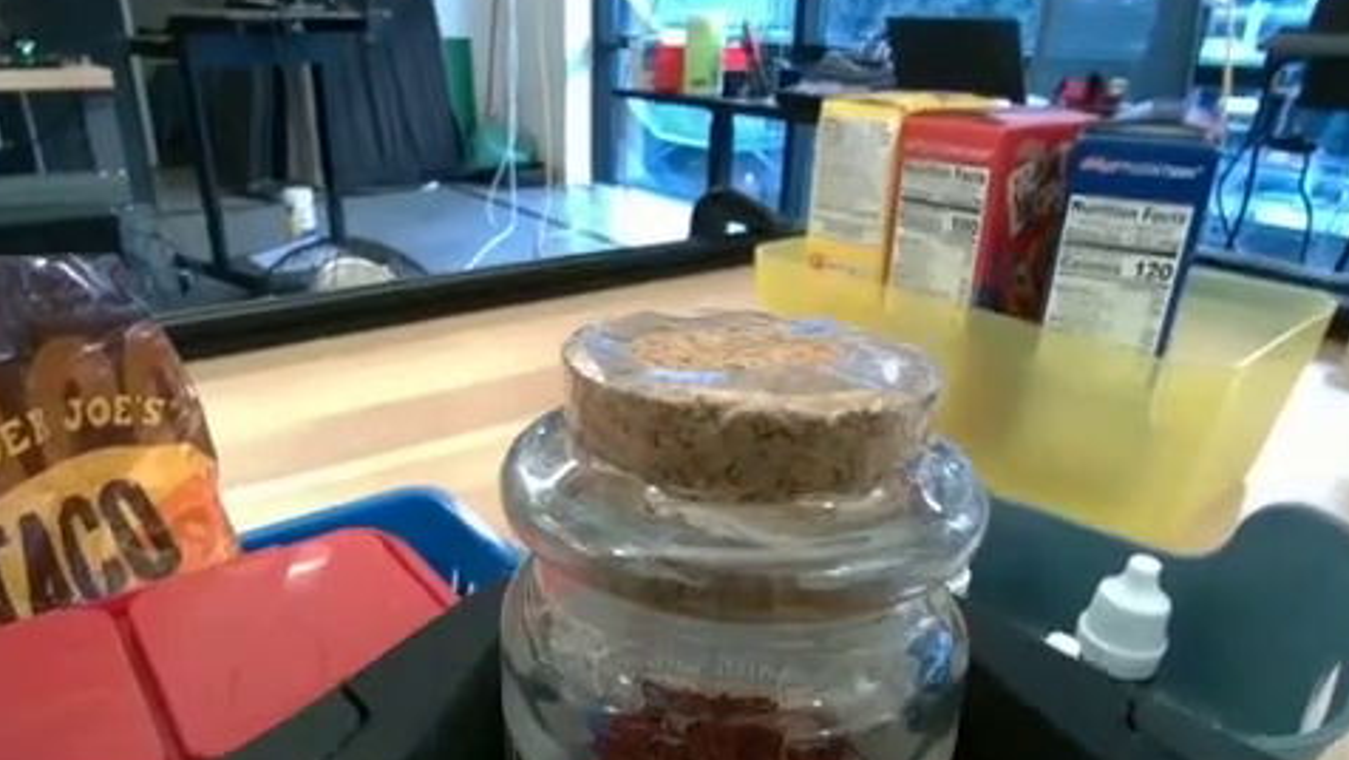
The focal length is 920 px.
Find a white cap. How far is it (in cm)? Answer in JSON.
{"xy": [1123, 628], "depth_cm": 19.4}
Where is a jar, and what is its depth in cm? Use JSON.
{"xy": [743, 506], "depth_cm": 6.5}
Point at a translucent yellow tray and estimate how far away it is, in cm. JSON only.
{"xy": [1109, 435], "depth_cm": 29.0}
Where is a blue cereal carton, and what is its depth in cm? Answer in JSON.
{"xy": [1140, 163], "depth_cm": 28.8}
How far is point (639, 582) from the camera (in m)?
0.065
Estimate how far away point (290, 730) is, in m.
0.067
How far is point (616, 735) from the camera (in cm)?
6.8
